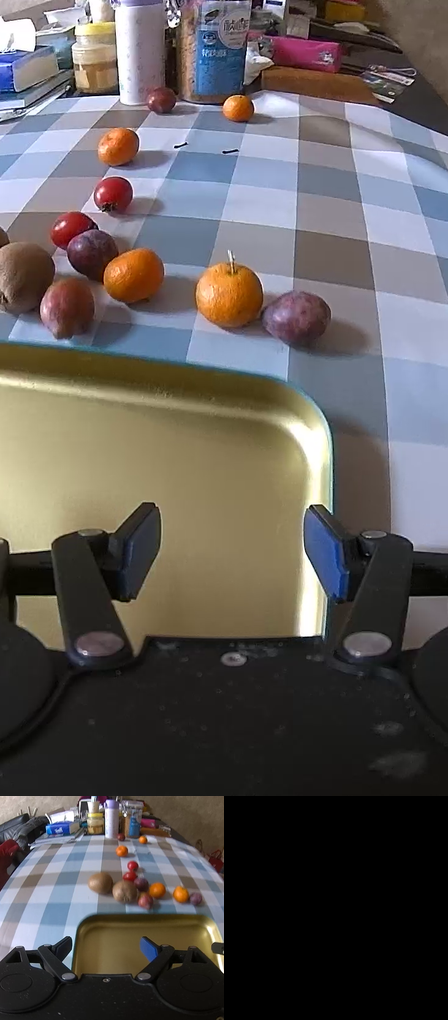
How far does the fruits located at [124, 893] sit from the gold tray located at [140, 922]? (Unit: mm)
Roughly 66 mm in a straight line.
Depth reading at the gold tray located at [140, 922]? (Unit: mm)
249 mm or so.
closer one? the spot at [163, 914] / the spot at [151, 828]
The spot at [163, 914] is the nearer one.
